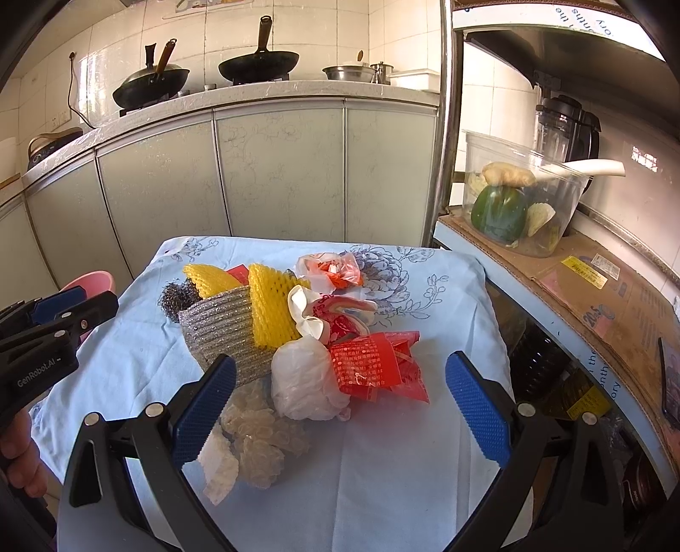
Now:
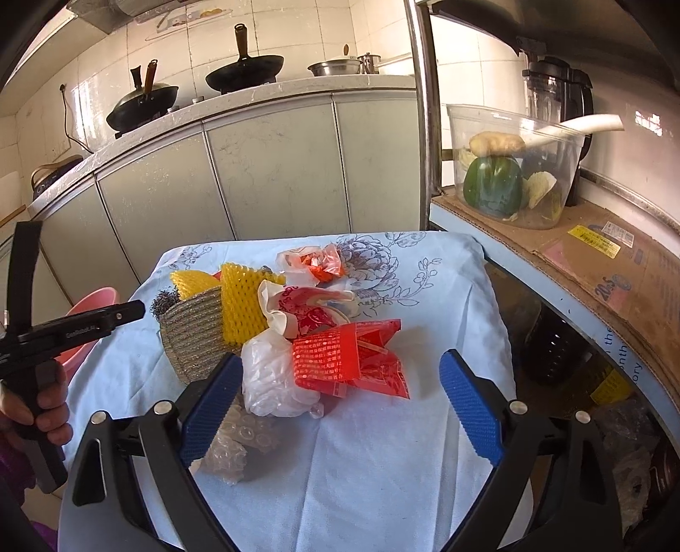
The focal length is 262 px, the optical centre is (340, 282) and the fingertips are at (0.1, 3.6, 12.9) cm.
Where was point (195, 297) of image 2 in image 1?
[220, 295]
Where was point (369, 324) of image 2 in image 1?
[396, 334]
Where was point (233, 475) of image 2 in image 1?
[269, 479]
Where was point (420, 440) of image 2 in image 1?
[437, 442]
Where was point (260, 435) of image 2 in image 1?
[294, 439]
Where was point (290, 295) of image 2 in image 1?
[324, 303]
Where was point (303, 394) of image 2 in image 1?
[337, 398]
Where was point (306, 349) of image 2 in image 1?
[346, 356]
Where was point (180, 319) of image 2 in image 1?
[205, 317]
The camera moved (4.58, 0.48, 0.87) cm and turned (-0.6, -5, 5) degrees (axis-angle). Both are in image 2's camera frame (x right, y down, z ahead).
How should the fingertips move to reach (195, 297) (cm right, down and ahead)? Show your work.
Match in image 1: (220, 295)
Lens distortion: too large to triangulate
Estimated depth ~ 20.7 cm
Right of the camera ~ -13.0 cm
Down from the camera ~ 1.4 cm
From the fingertips = (right, down, depth) - fingertips = (-13.0, 1.4, 20.7) - (0.1, 3.6, 12.9) = (-13.1, -2.2, 7.8) cm
Is that point where the fingertips would close? no
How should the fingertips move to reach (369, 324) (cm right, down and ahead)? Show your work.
Match in image 1: (396, 334)
Lens distortion: small
Without the rotation = (396, 334) rotated by (0.6, 5, -5) degrees = (425, 326)
Parallax in x = 425 - 369 = 56 px
Pixels from centre = 425 - 340 = 85 px
Depth = (focal length * move right - pixels from centre * move ahead) / parallax = (262 * 4.58 - 85 * 0.87) / 56 = (1199.96 - 73.95) / 56 = 1126.01 / 56 = 20.1 cm
Right of the camera = (x - centre x) * depth / focal length = (369 - 340) * 20.1 / 262 = 2.2 cm
Down from the camera = (y - centre y) * depth / focal length = (324 - 282) * 20.1 / 262 = 3.2 cm
From the fingertips = (right, down, depth) - fingertips = (2.2, 3.2, 20.1) - (0.1, 3.6, 12.9) = (2.1, -0.4, 7.2) cm
Is that point where the fingertips would close? no
